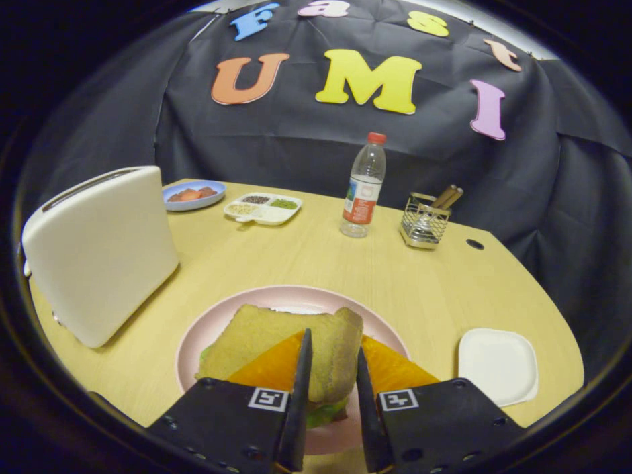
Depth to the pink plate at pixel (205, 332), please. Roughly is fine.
approx. 0.17 m
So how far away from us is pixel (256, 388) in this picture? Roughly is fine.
approx. 0.06 m
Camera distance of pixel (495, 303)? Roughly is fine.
approx. 0.26 m
